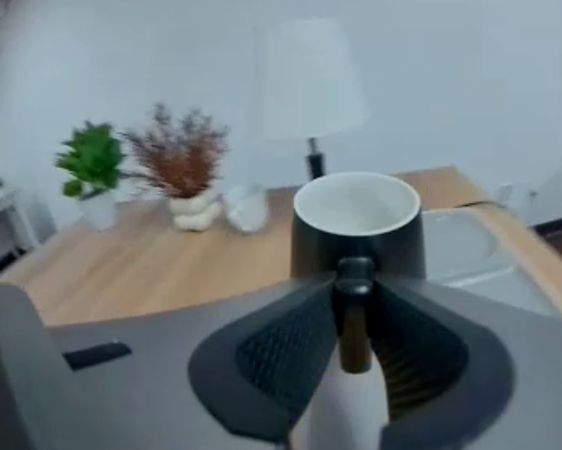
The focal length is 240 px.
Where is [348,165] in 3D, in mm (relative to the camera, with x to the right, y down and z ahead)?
(277, -246, 980)

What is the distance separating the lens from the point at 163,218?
680 mm

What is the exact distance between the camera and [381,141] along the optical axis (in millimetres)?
884

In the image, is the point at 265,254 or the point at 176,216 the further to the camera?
the point at 176,216

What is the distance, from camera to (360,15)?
654 mm

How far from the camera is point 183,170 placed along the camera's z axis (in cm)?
50.8

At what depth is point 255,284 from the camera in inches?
15.39

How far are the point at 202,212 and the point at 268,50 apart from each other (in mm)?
362

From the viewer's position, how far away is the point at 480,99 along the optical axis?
65.9 centimetres

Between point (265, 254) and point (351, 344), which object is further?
point (265, 254)

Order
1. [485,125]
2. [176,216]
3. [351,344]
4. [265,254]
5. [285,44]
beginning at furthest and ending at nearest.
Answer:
[485,125] > [176,216] > [265,254] > [285,44] > [351,344]

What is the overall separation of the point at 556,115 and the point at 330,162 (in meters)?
1.096

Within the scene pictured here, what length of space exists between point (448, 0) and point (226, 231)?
1090mm

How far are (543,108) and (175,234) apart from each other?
4.688 ft

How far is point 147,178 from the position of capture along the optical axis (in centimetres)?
54.1

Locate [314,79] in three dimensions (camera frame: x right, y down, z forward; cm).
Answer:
(3.6, -19.2, 28.6)

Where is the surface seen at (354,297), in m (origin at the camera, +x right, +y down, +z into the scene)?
(0.030, 0.032, 0.104)

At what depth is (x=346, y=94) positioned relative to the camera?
11.69 inches

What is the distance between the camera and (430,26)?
0.585 meters

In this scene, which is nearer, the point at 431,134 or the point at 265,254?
the point at 265,254

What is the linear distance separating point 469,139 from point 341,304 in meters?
1.051

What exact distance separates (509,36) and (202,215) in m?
1.244

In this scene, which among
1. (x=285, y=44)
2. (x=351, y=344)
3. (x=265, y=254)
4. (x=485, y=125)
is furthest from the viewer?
(x=485, y=125)
